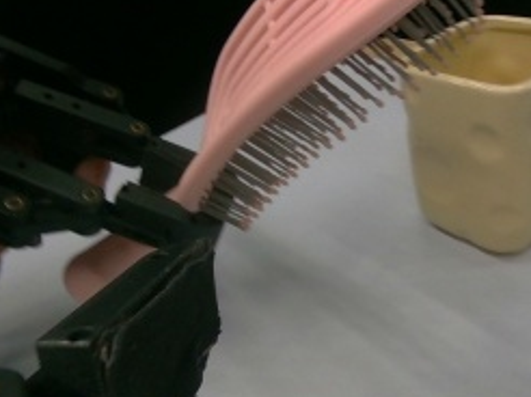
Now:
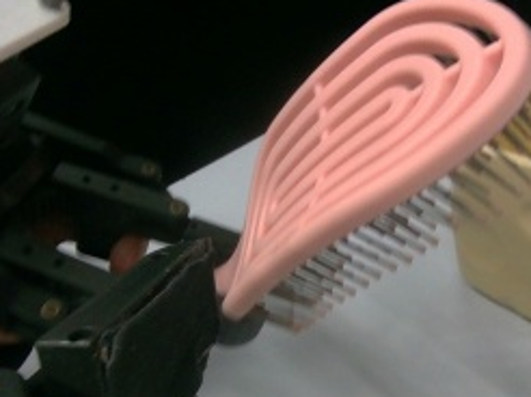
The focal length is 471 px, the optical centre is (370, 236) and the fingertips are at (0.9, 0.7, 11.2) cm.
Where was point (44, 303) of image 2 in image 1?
[7, 197]
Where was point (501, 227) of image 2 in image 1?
[452, 154]
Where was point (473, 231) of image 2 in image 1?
[429, 165]
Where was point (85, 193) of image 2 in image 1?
[47, 108]
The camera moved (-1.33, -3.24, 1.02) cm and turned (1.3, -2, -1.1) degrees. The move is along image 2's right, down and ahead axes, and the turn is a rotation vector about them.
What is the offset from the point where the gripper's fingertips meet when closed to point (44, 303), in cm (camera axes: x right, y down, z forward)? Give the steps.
In image 1: (7, 197)
Lens distortion: small
Without the rotation = (7, 197) rotated by (-1.3, 2, 1.1) degrees = (34, 202)
Parallax in y = 202 - 303 = -101 px
Pixels from centre = 202 - 236 = -34 px
Depth = (focal length * move down - pixels from centre * move ahead) / parallax = (471 * (-3.24) - (-34) * 1.02) / (-101) = (-1526.04 - (-34.68)) / (-101) = -1491.36 / (-101) = 14.8 cm
Right of the camera = (x - centre x) * depth / focal length = (44 - 370) * 14.8 / 471 = -10.2 cm
Down from the camera = (y - centre y) * depth / focal length = (303 - 236) * 14.8 / 471 = 2.1 cm
From the fingertips = (right, down, depth) - fingertips = (-10.2, 2.1, 14.8) - (0.9, 0.7, 11.2) = (-11.1, 1.4, 3.6) cm
Is that point where the fingertips would close? no
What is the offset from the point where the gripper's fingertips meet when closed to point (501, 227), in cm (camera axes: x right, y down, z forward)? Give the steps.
In image 1: (452, 154)
Lens distortion: small
Without the rotation = (452, 154) rotated by (-1.3, 2, 1.1) degrees = (470, 166)
Parallax in y = 166 - 227 = -61 px
Pixels from centre = 166 - 236 = -70 px
Depth = (focal length * move down - pixels from centre * move ahead) / parallax = (471 * (-3.24) - (-70) * 1.02) / (-61) = (-1526.04 - (-71.4)) / (-61) = -1454.64 / (-61) = 23.8 cm
Right of the camera = (x - centre x) * depth / focal length = (501 - 370) * 23.8 / 471 = 6.6 cm
Down from the camera = (y - centre y) * depth / focal length = (227 - 236) * 23.8 / 471 = -0.5 cm
From the fingertips = (right, down, depth) - fingertips = (6.6, -0.5, 23.8) - (0.9, 0.7, 11.2) = (5.7, -1.2, 12.6) cm
Is that point where the fingertips would close? no
